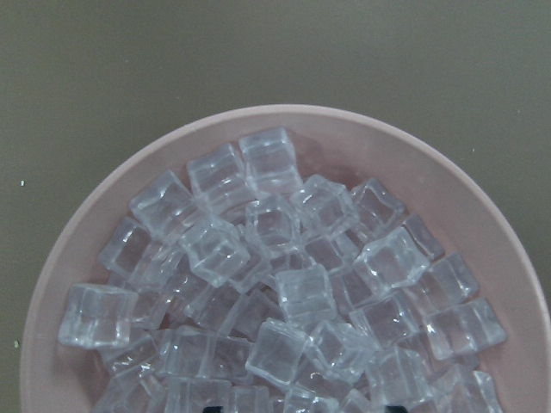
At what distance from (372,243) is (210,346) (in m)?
0.089

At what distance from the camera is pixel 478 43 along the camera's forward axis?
26.8 centimetres

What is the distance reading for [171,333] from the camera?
18.3 cm

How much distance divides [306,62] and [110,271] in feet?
0.586

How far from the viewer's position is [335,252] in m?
0.187

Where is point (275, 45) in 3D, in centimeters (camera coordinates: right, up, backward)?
(0.0, 10.8, -26.5)

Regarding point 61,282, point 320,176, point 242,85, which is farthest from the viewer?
point 242,85

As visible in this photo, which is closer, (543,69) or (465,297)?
(465,297)

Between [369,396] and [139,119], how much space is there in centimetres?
20.7

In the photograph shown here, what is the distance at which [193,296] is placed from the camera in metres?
0.182

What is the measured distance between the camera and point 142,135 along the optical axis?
0.837ft

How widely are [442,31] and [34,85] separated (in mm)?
271

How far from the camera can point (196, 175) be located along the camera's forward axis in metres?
0.170

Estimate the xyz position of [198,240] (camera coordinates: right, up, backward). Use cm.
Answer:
(-3.3, -1.4, -17.3)

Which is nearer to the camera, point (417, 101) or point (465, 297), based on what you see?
point (465, 297)

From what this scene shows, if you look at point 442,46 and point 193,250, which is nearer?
point 193,250

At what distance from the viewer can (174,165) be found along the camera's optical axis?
16.7cm

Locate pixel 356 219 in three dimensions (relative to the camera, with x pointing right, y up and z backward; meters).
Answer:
(0.037, -0.005, -0.185)

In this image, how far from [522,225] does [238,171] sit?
0.630ft

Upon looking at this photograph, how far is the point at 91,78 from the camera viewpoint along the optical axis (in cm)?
25.9

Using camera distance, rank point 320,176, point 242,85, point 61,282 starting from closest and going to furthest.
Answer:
point 61,282
point 320,176
point 242,85

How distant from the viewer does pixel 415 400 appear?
18.1 cm

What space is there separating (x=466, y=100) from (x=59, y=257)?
25.1 cm
